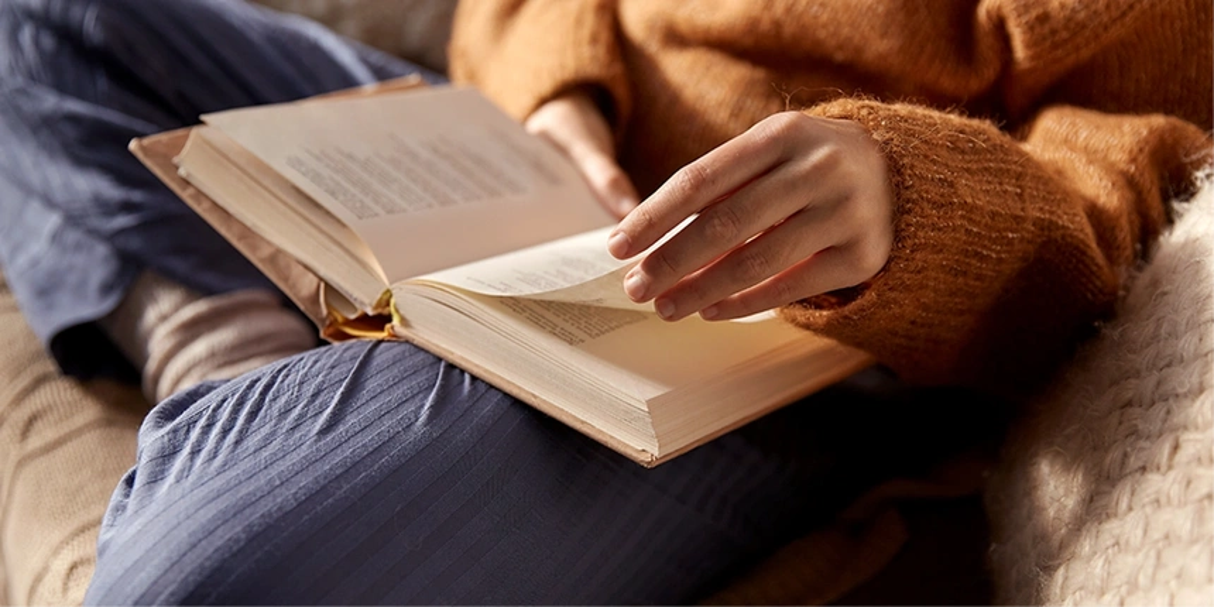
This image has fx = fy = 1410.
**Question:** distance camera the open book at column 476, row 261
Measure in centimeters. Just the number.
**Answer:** 53.3

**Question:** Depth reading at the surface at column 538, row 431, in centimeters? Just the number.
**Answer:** 48.5

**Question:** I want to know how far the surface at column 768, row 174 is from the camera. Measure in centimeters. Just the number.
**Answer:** 43.5

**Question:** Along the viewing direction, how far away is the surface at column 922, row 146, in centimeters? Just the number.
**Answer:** 45.5

